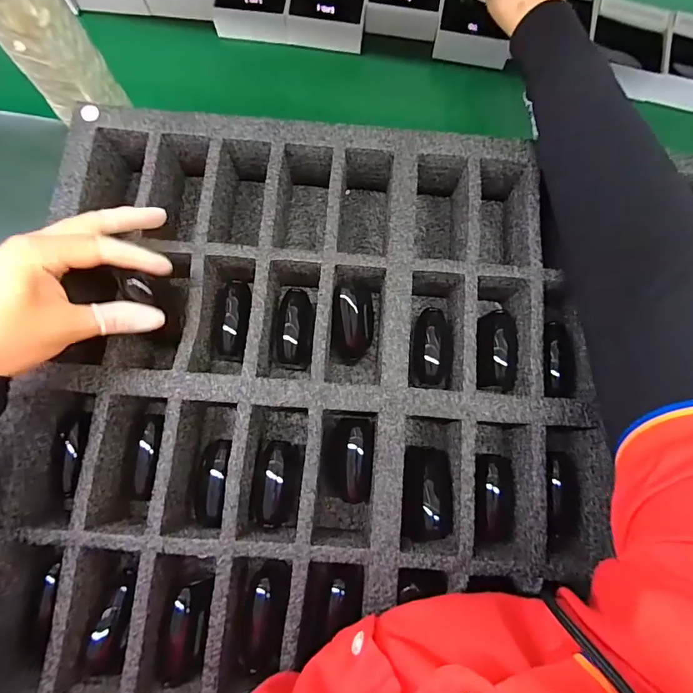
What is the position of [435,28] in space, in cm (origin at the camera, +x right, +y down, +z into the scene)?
(9.5, -33.6, 45.7)

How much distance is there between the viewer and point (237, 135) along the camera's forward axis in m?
0.359

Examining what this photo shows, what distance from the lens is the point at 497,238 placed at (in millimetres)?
405

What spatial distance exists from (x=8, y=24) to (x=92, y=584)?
14.77 inches

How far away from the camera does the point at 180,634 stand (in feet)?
1.024

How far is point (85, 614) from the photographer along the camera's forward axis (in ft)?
1.013

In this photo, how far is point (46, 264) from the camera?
25.7 cm

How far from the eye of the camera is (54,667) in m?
0.291

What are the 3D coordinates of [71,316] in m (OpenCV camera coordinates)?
(-0.164, -0.019, 0.273)

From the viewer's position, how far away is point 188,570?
0.352m

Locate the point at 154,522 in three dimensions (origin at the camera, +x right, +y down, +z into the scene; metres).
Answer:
(-0.127, 0.116, 0.306)

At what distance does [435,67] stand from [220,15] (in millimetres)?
235

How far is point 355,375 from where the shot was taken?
38.2 cm

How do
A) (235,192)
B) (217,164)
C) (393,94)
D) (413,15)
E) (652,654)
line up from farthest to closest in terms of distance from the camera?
(393,94) → (413,15) → (235,192) → (217,164) → (652,654)

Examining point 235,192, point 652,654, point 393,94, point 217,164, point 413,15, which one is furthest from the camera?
point 393,94

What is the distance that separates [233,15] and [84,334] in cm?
38.5

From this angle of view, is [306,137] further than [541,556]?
Yes

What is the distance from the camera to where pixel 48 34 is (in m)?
0.306

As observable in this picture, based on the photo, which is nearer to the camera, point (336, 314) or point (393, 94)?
point (336, 314)

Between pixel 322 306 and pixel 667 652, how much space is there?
0.259 metres

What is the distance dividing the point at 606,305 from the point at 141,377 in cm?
33.6

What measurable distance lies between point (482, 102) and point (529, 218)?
0.222 meters

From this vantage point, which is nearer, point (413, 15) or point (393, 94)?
point (413, 15)
